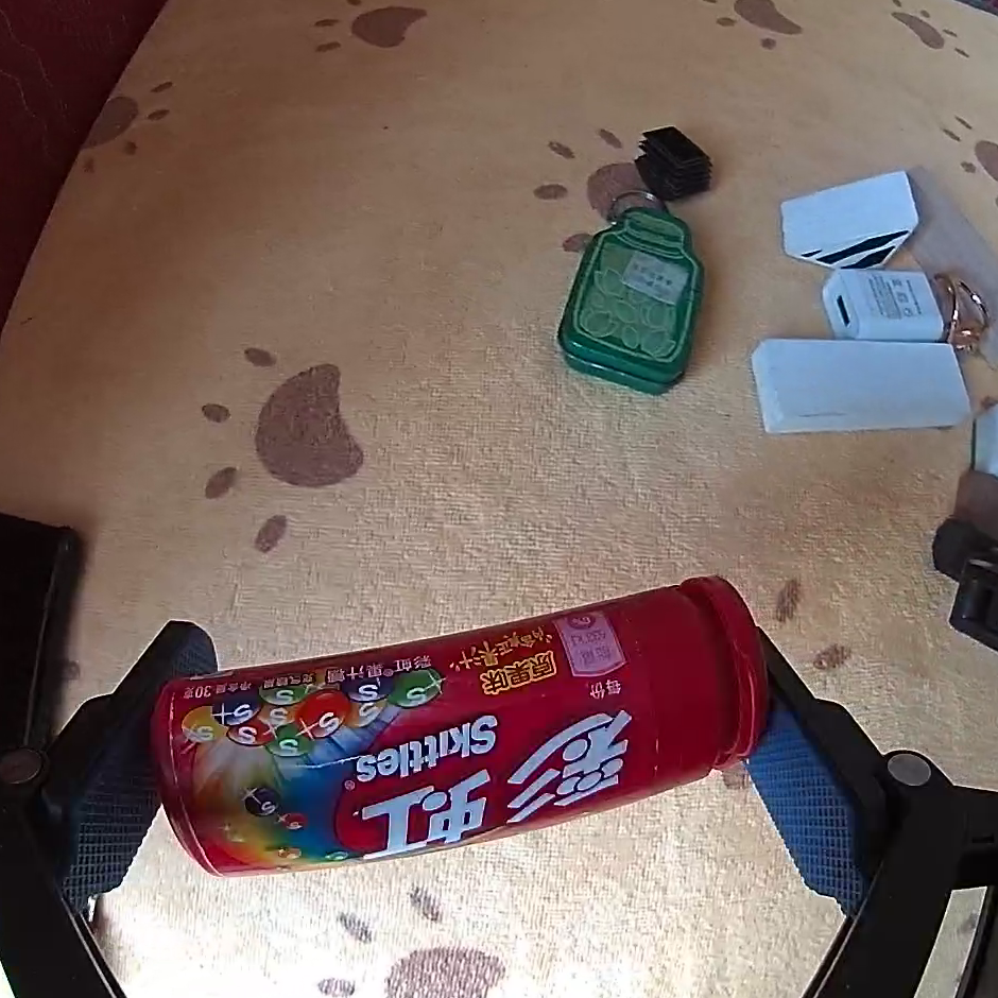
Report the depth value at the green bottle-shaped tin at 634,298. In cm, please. 20.8
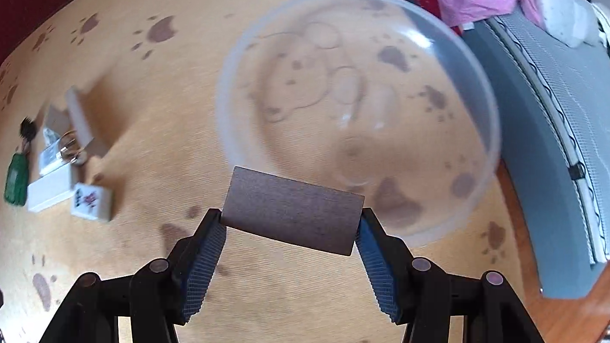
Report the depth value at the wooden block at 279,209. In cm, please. 11.1
